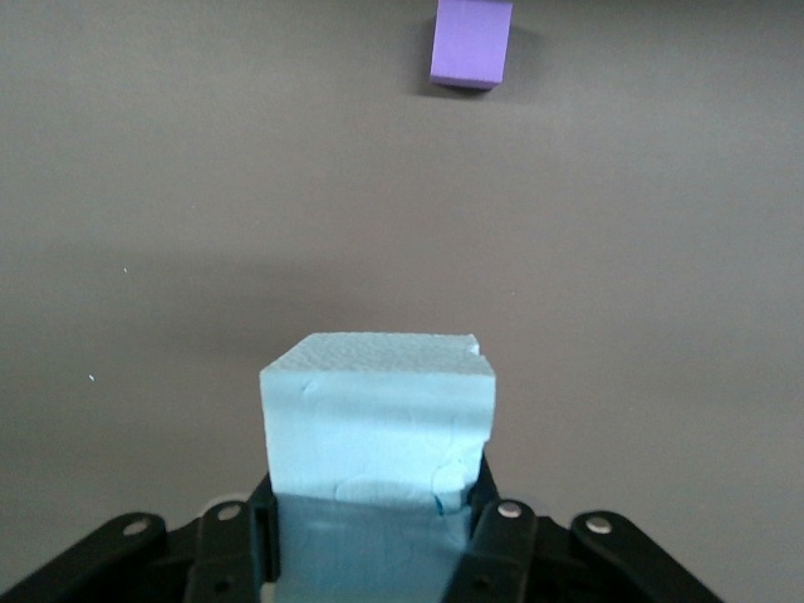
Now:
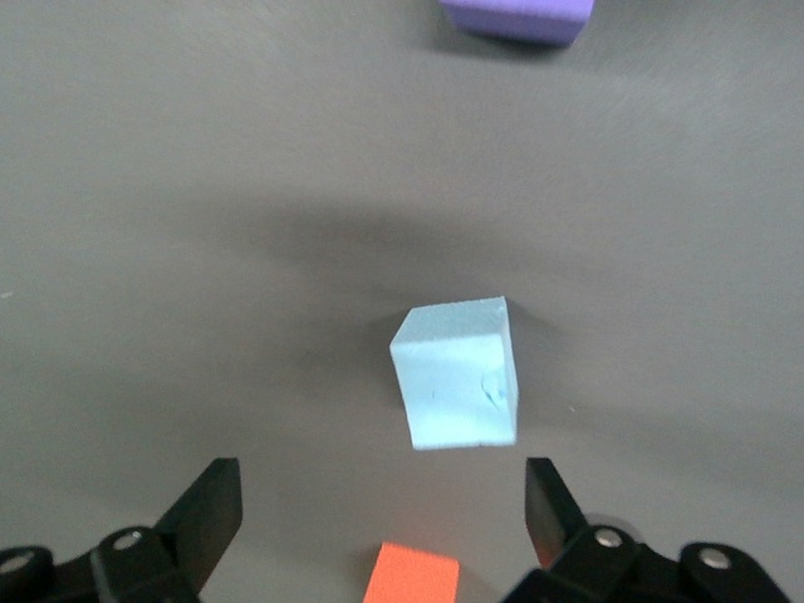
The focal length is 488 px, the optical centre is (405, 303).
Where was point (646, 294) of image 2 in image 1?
[539, 223]
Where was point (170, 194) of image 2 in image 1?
[255, 190]
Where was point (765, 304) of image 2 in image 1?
[597, 222]
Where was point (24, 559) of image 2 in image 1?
on the gripper
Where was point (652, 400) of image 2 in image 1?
[550, 283]
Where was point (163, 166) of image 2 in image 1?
[252, 173]
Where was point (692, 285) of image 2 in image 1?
[561, 216]
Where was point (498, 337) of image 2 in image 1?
moved
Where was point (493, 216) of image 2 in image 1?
[454, 188]
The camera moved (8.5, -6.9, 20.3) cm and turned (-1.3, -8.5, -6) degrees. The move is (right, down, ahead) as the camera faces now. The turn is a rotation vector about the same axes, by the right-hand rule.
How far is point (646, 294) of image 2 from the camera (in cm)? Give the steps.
In image 1: (539, 223)
Lens distortion: small
Without the rotation = (539, 223) rotated by (1.3, 8.5, 6) degrees = (630, 226)
Parallax in y = 226 - 294 = -68 px
Pixels from centre = 226 - 303 = -77 px
Depth = (focal length · move down - pixels from centre · move ahead) / parallax = (488 · (-6.9) - (-77) · 20.3) / (-68) = (-3367.2 - (-1563.1)) / (-68) = -1804.1 / (-68) = 26.5 cm
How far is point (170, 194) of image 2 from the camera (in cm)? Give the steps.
In image 1: (255, 190)
Lens distortion: small
Without the rotation = (255, 190) rotated by (1.3, 8.5, 6) degrees = (343, 171)
Parallax in x = 343 - 170 = 173 px
Pixels from centre = 343 - 405 = -62 px
Depth = (focal length · move right - pixels from centre · move ahead) / parallax = (488 · 8.5 - (-62) · 20.3) / 173 = (4148 - (-1258.6)) / 173 = 5406.6 / 173 = 31.3 cm
